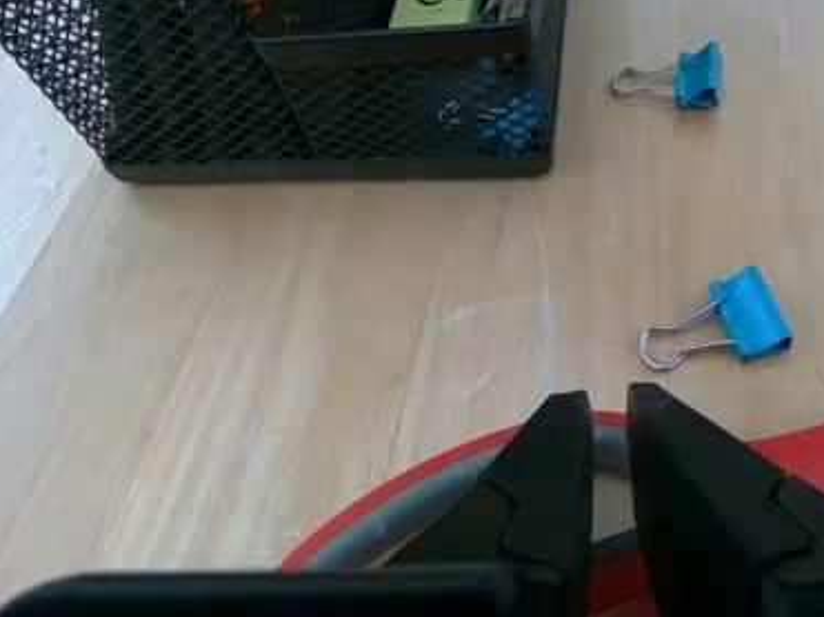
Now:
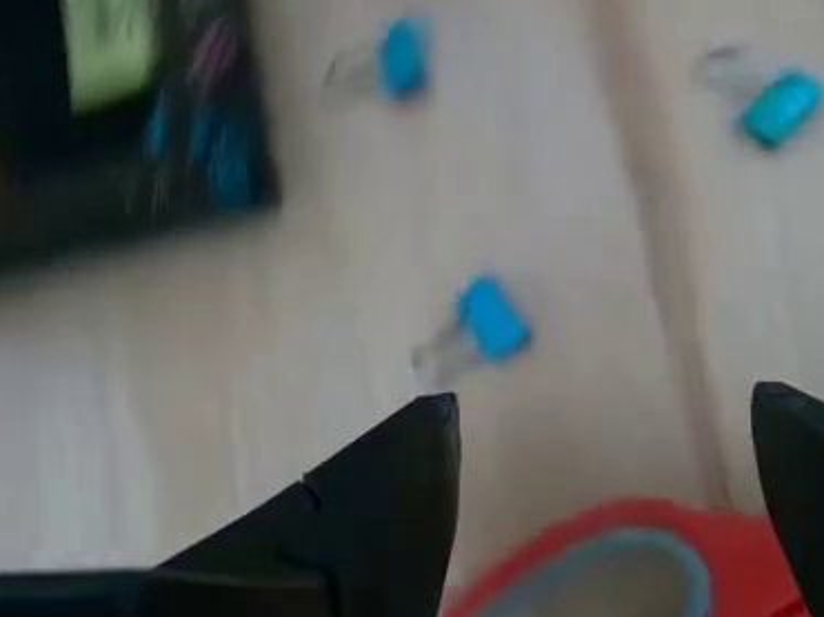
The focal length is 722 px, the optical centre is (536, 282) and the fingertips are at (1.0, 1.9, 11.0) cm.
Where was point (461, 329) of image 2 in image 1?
[712, 317]
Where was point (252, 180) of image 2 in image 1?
[528, 146]
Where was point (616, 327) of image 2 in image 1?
out of view
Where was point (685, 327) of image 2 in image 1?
out of view
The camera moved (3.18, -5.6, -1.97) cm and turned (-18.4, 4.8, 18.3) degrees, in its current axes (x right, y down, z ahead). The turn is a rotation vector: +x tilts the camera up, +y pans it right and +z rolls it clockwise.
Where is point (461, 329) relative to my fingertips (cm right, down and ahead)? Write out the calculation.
Same point in image 1: (712, 317)
Lens distortion: small
With the camera's turn undone = (712, 317) rotated by (18.4, -4.8, -18.3) degrees = (621, 35)
Disparity in y = 35 - 329 = -294 px
Pixels from centre = 35 - 282 = -247 px
Depth = (focal length · move down - pixels from centre · move ahead) / disparity = (722 · (-5.6) - (-247) · (-1.97)) / (-294) = (-4043.2 - 486.59) / (-294) = -4529.79 / (-294) = 15.4 cm
Right of the camera = (x - centre x) · depth / focal length = (461 - 536) · 15.4 / 722 = -1.6 cm
Down from the camera = (y - centre y) · depth / focal length = (329 - 282) · 15.4 / 722 = 1.0 cm
Offset = (right, down, depth) - fingertips = (-1.6, 1.0, 15.4) - (1.0, 1.9, 11.0) = (-2.6, -0.9, 4.4) cm
Between the fingers? no
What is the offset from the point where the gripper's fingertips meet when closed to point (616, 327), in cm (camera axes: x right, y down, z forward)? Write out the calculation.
Same point in image 1: out of view, so can't triangulate
Depth by eye ≈ 15.2 cm
Right of the camera = (x - centre x) · depth / focal length = (616 - 536) · 15.2 / 722 = 1.7 cm
Down from the camera = (y - centre y) · depth / focal length = (327 - 282) · 15.2 / 722 = 0.9 cm
Offset = (right, down, depth) - fingertips = (1.7, 0.9, 15.2) - (1.0, 1.9, 11.0) = (0.7, -1.0, 4.2) cm
Between the fingers? no
